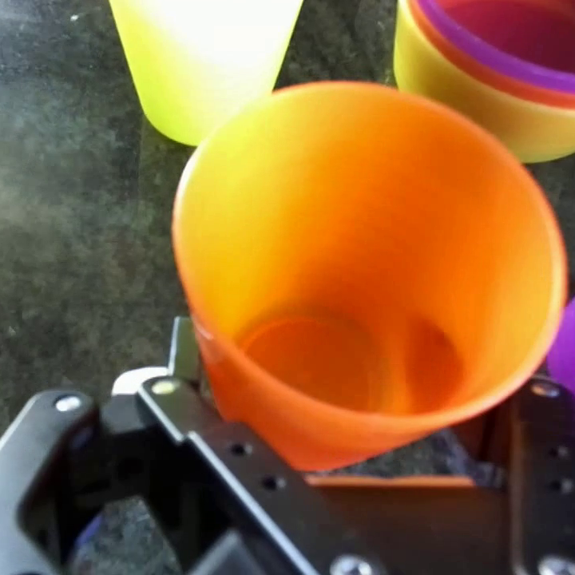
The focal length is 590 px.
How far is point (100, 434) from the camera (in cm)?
11.3
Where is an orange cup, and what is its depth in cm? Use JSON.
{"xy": [370, 244], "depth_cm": 17.0}
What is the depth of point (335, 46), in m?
0.29
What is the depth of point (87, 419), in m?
0.11
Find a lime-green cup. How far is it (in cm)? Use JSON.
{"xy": [203, 45], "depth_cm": 19.6}
